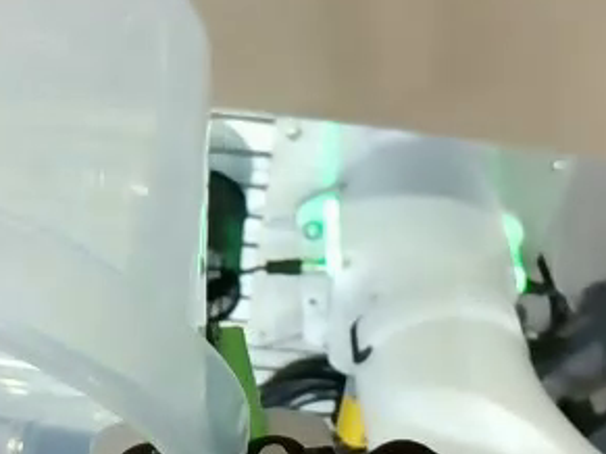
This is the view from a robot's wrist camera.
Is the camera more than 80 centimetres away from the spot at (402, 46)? no
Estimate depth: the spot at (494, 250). 51.8 centimetres
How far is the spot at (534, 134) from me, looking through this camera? 41.3 centimetres
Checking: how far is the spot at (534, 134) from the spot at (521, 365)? 13.1 centimetres
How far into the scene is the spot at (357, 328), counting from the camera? 47.6 centimetres
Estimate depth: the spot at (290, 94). 39.2 centimetres
